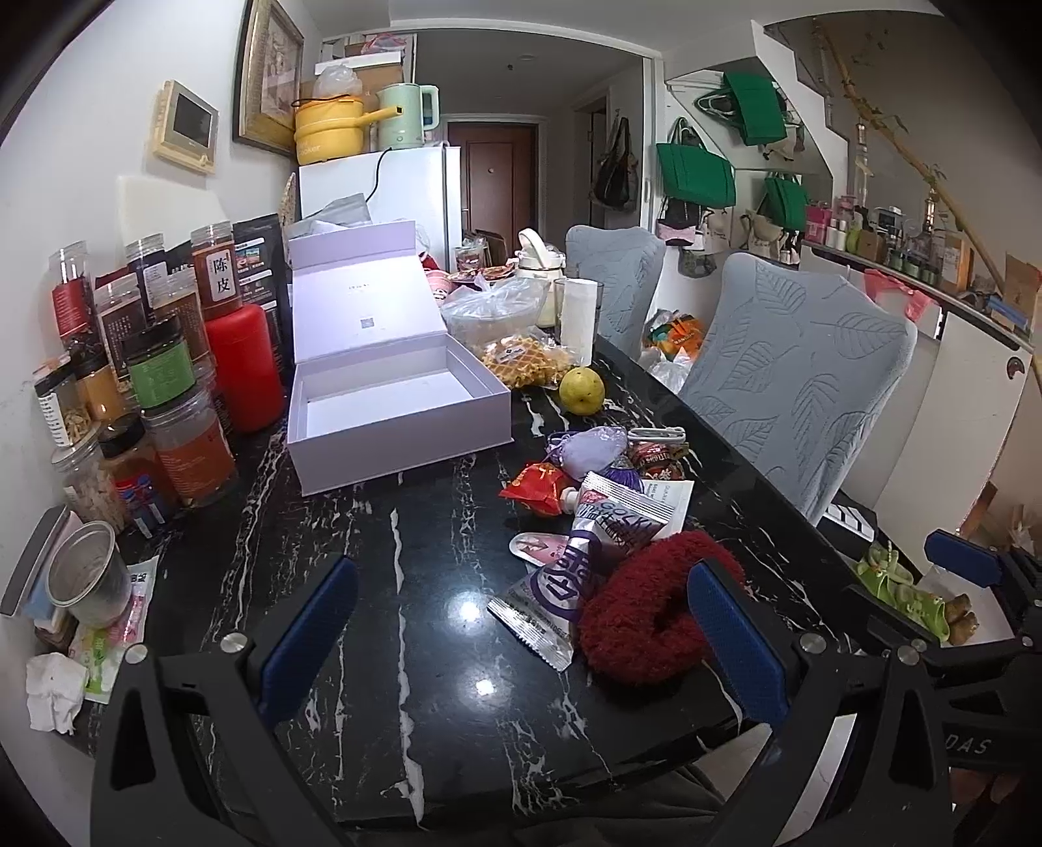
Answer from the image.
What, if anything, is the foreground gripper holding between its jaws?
Nothing

Would the pear near (581, 389) go between two walls 3 inches apart? Return a boolean.
True

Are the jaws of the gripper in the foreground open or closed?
Open

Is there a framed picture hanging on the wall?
Yes, a framed picture hangs on the left wall.

